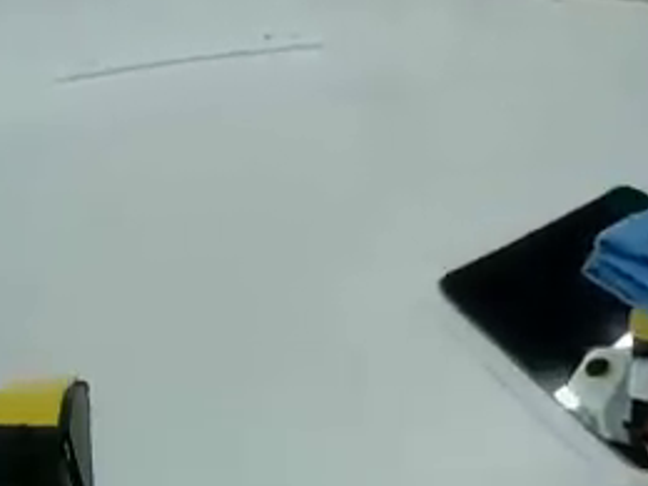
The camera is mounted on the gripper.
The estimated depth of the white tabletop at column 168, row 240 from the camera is 31.6 centimetres.
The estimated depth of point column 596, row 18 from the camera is 105.2 centimetres.
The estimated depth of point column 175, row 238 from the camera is 31.8 centimetres.
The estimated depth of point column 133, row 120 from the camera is 43.3 centimetres.
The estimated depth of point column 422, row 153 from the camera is 42.8 centimetres.
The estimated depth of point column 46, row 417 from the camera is 9.0 centimetres.
